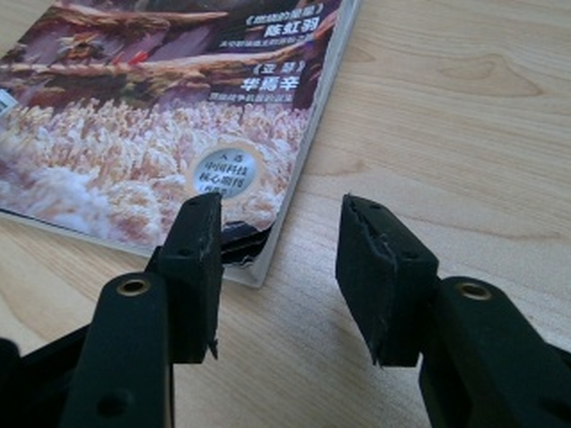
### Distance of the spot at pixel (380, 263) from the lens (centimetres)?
7.9 centimetres.

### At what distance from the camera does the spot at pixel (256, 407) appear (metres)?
0.108 metres.

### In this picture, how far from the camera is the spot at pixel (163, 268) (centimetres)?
7.2 centimetres.

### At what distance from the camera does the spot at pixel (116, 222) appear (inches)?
5.3 inches.

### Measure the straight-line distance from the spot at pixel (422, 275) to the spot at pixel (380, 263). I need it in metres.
0.008 metres.

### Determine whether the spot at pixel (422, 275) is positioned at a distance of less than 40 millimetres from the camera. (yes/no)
No.

